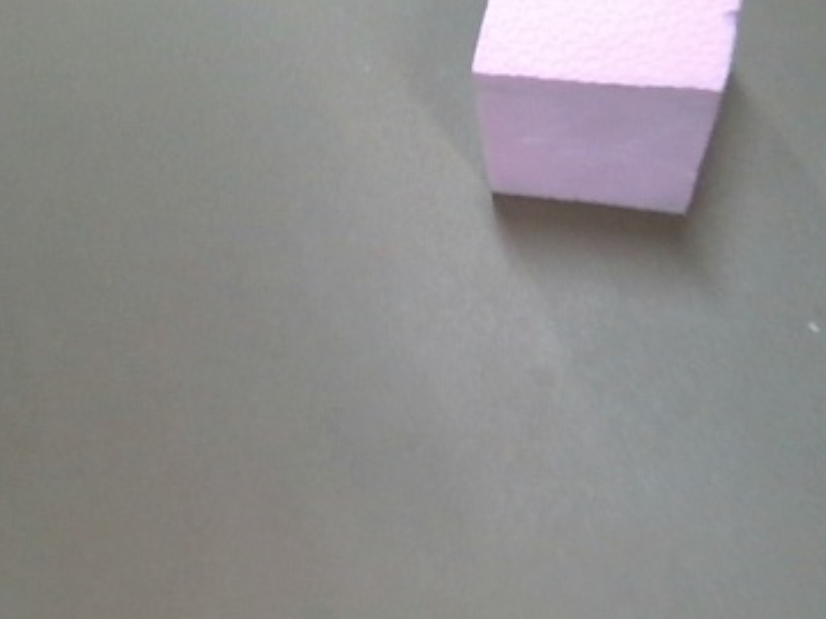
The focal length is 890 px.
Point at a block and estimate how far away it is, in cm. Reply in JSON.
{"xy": [606, 49], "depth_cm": 22.0}
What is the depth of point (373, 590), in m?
0.262
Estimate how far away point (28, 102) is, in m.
0.346
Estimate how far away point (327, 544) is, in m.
0.270
